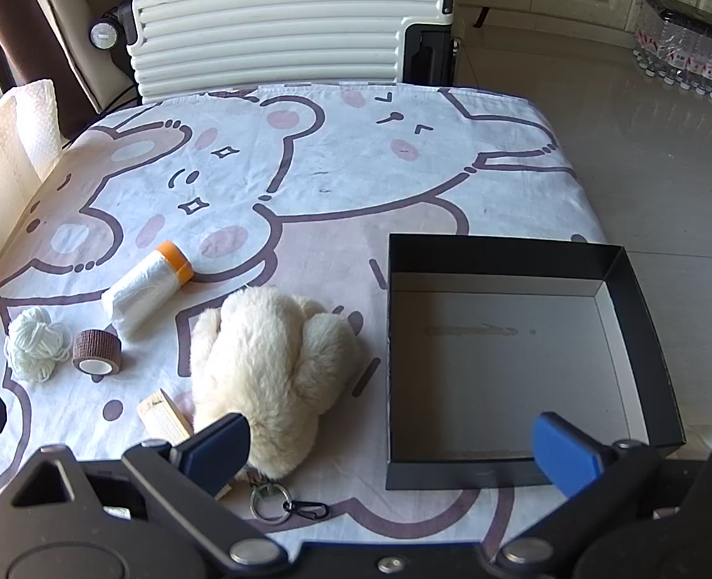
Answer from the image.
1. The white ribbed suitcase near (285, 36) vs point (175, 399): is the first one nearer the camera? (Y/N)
N
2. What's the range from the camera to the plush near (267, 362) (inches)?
around 11.2 in
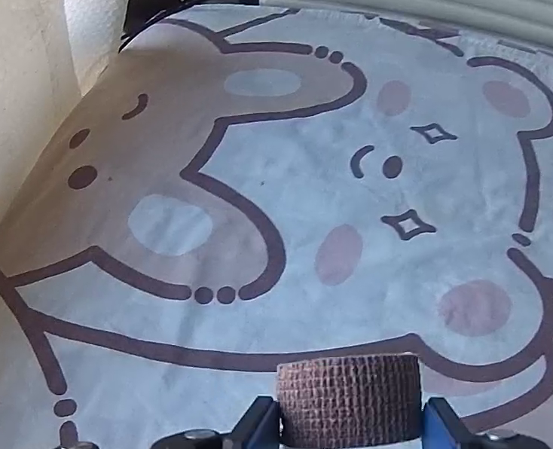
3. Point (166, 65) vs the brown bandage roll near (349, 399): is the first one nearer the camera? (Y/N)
N
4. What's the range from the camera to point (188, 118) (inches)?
around 18.2 in
